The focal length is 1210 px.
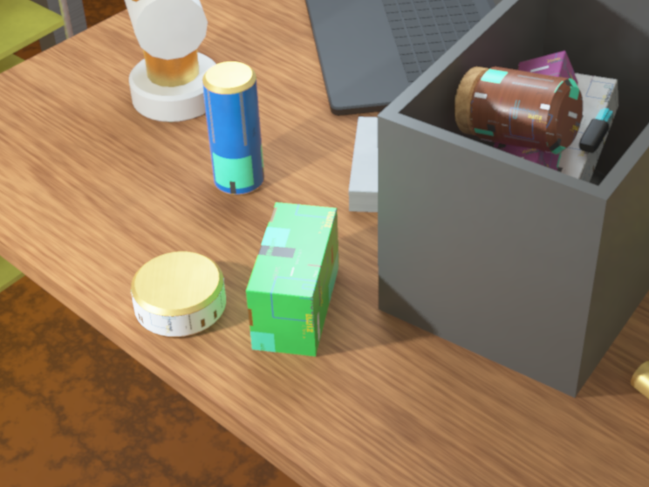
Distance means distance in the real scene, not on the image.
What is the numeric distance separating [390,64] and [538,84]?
42.5cm

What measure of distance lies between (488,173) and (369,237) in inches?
10.79

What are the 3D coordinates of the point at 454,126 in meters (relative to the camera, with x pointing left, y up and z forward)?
(-0.117, 0.105, 1.086)

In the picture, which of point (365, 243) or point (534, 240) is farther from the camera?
point (365, 243)

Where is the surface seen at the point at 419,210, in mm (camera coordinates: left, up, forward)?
(-79, 27, 1011)

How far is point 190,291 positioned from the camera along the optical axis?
1.096 meters

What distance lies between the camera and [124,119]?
136.0 cm

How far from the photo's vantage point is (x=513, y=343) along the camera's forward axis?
103.8 centimetres

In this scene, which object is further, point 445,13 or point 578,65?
point 445,13

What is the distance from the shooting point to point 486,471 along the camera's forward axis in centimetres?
97.7

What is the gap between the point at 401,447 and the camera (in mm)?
999

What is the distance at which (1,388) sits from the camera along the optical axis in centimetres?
210.7

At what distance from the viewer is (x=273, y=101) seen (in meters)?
1.376

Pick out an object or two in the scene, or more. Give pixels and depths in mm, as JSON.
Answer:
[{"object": "can", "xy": [178, 294], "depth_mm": 1093}, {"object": "box", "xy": [293, 279], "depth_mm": 1046}, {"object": "jar", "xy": [519, 108], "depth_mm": 999}]

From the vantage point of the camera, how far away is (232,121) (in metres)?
1.185

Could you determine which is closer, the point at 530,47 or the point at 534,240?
the point at 534,240

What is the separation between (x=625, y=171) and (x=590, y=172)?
7.66 inches

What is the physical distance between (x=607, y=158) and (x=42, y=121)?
2.042 ft
